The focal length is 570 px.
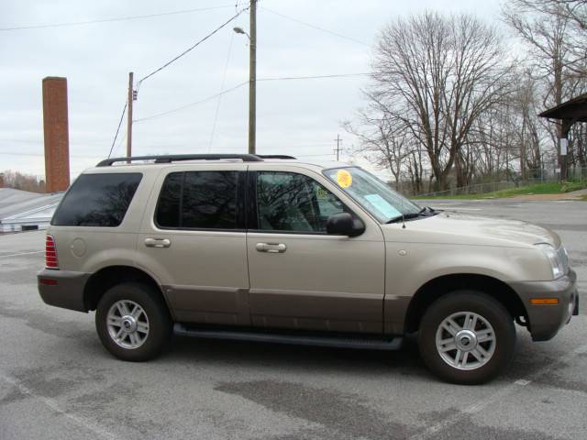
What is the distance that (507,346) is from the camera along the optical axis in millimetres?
4270

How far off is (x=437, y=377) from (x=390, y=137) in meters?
45.8

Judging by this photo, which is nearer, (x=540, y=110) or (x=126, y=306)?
(x=126, y=306)

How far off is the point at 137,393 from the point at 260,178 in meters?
2.03

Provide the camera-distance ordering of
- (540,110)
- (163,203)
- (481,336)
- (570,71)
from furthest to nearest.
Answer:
(540,110) → (570,71) → (163,203) → (481,336)

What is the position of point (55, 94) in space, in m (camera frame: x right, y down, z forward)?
(-13.23, -6.96, 31.81)

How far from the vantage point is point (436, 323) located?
14.4ft

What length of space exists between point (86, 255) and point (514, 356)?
13.1 ft

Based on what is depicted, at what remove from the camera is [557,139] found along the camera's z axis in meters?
57.4

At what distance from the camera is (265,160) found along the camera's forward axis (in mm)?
5090

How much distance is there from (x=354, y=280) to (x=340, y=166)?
119 cm

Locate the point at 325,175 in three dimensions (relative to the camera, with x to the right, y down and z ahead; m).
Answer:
(0.27, -0.37, 4.82)

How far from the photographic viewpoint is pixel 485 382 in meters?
4.39

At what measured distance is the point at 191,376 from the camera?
4.89m

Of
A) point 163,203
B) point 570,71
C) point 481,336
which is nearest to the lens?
point 481,336

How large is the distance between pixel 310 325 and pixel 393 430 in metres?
1.25

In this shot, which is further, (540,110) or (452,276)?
(540,110)

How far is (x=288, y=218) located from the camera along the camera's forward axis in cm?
482

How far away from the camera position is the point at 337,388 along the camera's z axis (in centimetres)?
449

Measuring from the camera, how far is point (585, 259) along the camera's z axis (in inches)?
385

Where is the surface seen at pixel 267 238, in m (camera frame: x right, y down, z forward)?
(-0.22, 0.16, 4.79)

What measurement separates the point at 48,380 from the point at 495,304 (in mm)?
3732
